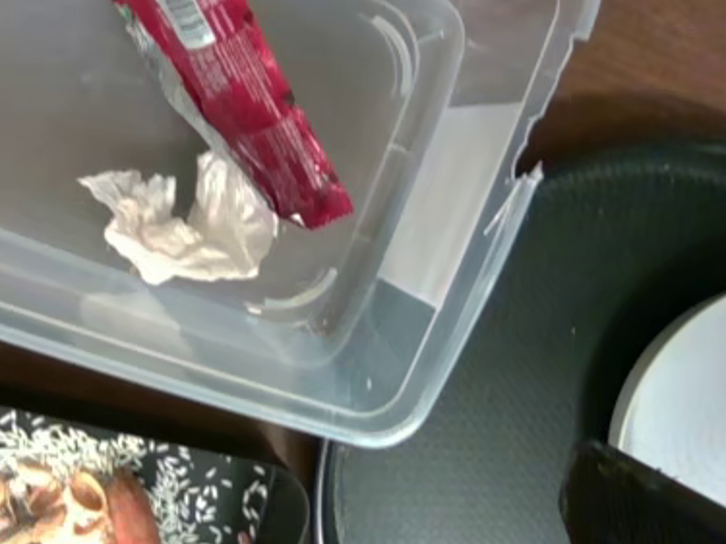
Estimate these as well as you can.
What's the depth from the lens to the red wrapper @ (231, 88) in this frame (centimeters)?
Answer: 25.9
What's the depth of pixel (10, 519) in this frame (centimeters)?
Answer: 28.4
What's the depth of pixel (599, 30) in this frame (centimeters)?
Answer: 33.9
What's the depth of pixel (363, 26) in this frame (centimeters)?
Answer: 29.9
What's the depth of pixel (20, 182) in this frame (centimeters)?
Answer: 26.7
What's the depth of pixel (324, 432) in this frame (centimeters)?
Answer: 22.1
